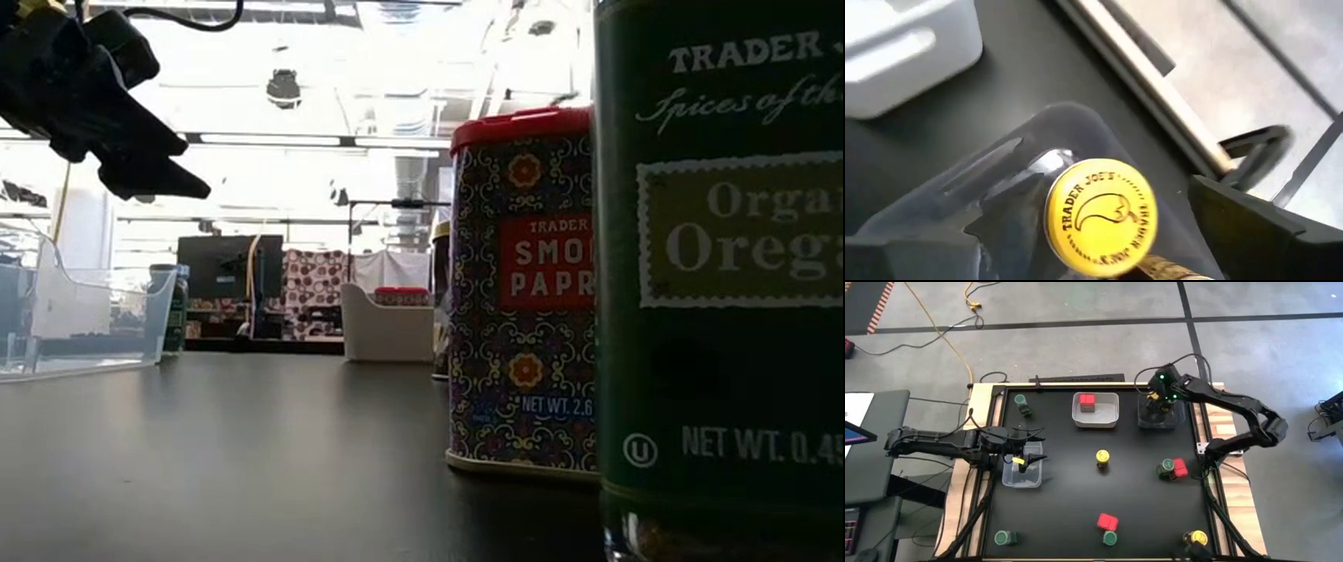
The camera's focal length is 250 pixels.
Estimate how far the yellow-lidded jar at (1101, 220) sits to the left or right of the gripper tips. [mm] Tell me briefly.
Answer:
Close to 9 millimeters to the left.
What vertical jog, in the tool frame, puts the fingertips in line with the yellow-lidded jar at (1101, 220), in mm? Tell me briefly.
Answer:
Should be 3 millimeters down.
